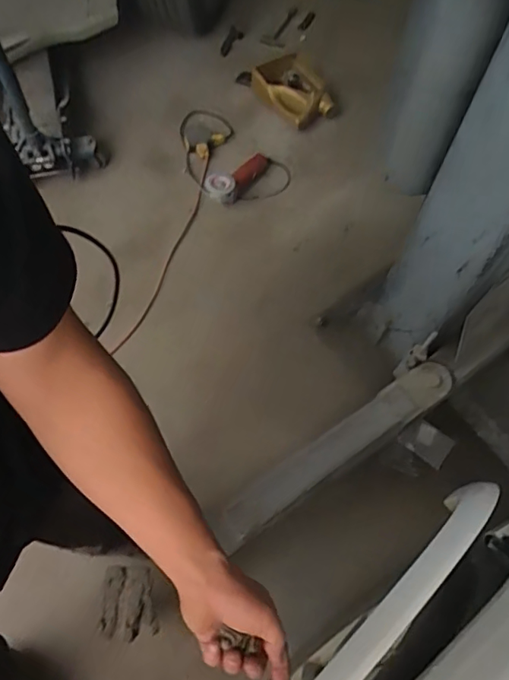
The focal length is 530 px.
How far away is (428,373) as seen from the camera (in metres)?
1.265

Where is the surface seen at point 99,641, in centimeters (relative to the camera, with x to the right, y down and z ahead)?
(-36.3, 70.6, 124.0)

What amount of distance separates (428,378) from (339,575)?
0.493 m

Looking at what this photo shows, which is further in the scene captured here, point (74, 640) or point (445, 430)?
point (445, 430)

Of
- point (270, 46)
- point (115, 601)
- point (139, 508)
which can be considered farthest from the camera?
point (270, 46)

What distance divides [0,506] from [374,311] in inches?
44.39

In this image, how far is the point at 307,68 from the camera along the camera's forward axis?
2029 millimetres

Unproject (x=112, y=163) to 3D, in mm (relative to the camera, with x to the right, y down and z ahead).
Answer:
(-508, -628, 1887)

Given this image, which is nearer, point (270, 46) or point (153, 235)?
point (153, 235)

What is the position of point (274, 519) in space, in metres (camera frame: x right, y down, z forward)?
(0.048, 0.428, 1.258)

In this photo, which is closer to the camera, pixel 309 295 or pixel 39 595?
pixel 39 595

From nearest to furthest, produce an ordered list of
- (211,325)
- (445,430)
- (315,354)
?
(445,430) < (315,354) < (211,325)

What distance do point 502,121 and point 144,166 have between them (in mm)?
1308

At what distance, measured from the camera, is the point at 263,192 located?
1.793 m

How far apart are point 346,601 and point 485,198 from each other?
876mm

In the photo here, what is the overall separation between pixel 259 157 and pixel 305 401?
0.820 meters

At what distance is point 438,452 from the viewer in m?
1.396

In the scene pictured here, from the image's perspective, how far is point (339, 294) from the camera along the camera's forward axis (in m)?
1.566

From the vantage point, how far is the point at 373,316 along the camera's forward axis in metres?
1.446

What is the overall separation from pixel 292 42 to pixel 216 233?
0.991 m

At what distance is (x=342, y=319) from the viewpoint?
5.057ft

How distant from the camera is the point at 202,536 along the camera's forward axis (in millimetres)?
483

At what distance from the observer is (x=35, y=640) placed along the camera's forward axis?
4.055ft
